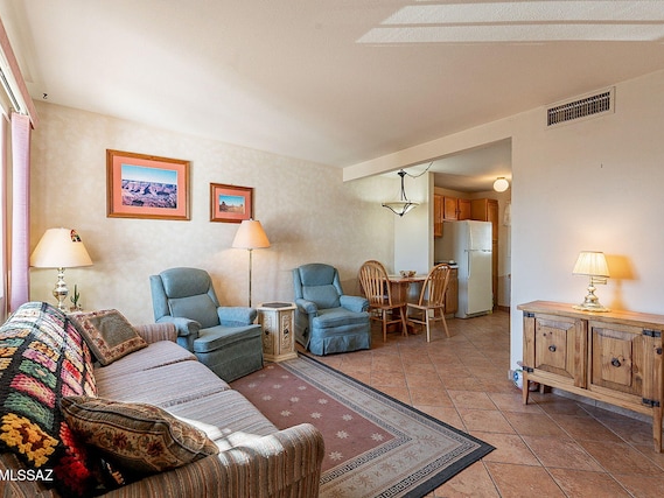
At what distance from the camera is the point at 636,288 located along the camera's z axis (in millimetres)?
2291

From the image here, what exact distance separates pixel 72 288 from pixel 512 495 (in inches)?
137

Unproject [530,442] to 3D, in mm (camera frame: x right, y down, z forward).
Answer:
(1206, 1181, 1980)

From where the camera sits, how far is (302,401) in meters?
2.45

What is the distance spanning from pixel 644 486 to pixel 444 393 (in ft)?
3.89

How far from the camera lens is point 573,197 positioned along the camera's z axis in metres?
2.57

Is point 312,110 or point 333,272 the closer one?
point 312,110

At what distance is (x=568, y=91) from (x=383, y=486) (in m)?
2.94

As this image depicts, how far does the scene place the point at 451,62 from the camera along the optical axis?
2055 millimetres

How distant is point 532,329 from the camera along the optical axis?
8.02 ft

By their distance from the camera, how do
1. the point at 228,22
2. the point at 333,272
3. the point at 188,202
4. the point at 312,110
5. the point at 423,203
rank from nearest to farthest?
the point at 228,22 → the point at 312,110 → the point at 188,202 → the point at 333,272 → the point at 423,203

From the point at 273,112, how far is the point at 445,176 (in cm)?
356

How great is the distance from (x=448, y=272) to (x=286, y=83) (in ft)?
9.94

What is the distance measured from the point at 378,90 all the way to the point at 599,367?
2.43 metres

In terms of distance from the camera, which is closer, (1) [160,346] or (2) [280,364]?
(1) [160,346]

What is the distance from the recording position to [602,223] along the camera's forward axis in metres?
2.44

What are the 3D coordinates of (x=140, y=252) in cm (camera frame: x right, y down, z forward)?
(-191, 4, 313)

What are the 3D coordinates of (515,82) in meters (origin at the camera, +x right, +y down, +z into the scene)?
(1.30, -1.18, 2.30)

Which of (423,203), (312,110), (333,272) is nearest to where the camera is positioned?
(312,110)

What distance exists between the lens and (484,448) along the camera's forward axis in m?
1.91

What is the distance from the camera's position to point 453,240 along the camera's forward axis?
5740mm

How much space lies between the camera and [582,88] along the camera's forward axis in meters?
2.40

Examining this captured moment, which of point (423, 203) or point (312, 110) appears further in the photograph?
point (423, 203)
